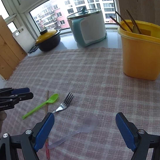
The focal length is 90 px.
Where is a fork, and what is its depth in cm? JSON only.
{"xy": [65, 104], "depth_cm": 25.0}
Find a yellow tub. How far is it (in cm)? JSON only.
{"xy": [145, 53], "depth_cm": 14.9}
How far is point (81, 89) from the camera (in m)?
0.27
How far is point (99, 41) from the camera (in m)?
0.39
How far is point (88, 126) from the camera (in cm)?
20.4
